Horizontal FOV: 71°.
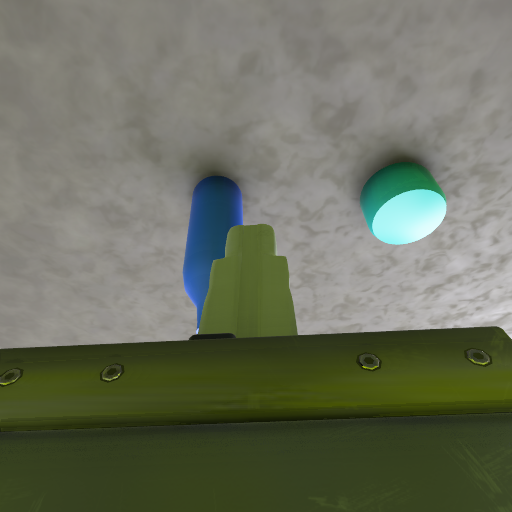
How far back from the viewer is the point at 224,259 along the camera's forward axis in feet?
0.433

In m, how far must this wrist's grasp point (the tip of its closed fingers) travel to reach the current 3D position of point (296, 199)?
0.375

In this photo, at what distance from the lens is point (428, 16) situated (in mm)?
365

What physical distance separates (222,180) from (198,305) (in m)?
0.189

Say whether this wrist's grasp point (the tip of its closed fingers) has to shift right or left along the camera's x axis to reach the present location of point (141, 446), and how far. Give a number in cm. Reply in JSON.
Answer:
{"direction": "left", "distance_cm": 1.6}

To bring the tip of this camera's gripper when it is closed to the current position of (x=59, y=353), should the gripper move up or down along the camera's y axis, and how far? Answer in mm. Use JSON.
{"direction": "down", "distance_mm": 26}

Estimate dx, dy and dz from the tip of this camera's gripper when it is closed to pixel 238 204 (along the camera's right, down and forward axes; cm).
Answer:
(-2.1, -6.2, 30.7)

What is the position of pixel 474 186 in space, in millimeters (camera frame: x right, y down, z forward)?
(317, -101, 522)

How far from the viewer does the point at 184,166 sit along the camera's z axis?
0.478 meters

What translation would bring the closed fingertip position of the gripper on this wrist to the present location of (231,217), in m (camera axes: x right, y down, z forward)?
(-0.028, -0.041, 0.274)

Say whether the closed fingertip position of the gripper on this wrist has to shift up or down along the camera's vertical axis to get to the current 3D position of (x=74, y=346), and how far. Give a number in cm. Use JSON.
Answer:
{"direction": "down", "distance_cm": 2.5}

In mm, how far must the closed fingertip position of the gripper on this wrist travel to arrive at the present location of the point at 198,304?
222

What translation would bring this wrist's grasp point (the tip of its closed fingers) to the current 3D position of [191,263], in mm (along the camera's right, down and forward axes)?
(-68, 13, 223)

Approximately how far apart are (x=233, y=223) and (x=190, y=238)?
0.179 feet

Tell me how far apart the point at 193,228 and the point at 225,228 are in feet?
0.130

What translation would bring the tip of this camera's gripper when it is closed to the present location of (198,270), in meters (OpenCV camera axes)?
(-0.059, 0.021, 0.213)

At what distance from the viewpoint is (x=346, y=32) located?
37.2 centimetres

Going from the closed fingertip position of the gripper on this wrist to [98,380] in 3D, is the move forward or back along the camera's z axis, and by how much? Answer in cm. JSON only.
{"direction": "back", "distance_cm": 9.4}

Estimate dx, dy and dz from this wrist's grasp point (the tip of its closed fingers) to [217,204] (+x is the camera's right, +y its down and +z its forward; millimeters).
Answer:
(-46, -58, 280)

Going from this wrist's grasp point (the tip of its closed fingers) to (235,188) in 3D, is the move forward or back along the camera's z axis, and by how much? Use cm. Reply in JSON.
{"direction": "forward", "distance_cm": 32.3}
